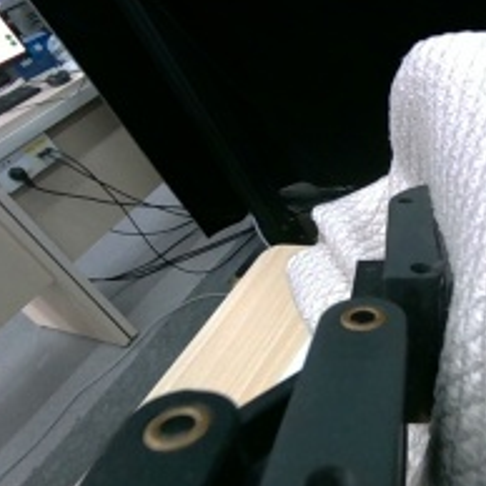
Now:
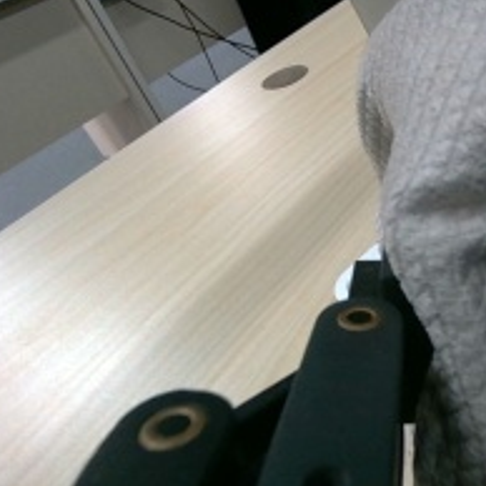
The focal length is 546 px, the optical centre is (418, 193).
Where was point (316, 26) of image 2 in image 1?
[220, 320]
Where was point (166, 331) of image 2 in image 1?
out of view
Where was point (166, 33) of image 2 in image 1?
[86, 207]
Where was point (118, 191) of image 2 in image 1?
out of view
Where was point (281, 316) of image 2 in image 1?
out of view
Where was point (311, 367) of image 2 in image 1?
on the gripper
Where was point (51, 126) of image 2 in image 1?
out of view
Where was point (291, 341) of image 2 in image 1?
out of view
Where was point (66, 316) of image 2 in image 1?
out of view
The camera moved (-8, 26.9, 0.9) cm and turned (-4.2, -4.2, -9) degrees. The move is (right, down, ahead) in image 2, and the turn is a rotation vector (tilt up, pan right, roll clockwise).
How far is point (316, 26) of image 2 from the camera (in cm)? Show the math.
In image 1: (220, 320)
Lens distortion: small
Without the rotation = (220, 320) rotated by (4.2, 4.2, 9) degrees = (253, 248)
Disparity in y = 248 - 26 = 222 px
Pixels from centre = 248 - 193 = 55 px
Depth = (focal length × move down - pixels from centre × move ahead) / disparity = (546 × 26.9 - 55 × 0.9) / 222 = (14687.4 - 49.5) / 222 = 14637.9 / 222 = 65.9 cm
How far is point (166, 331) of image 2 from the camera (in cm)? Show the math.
In image 1: out of view, so can't triangulate
Estimated depth ≈ 29.5 cm
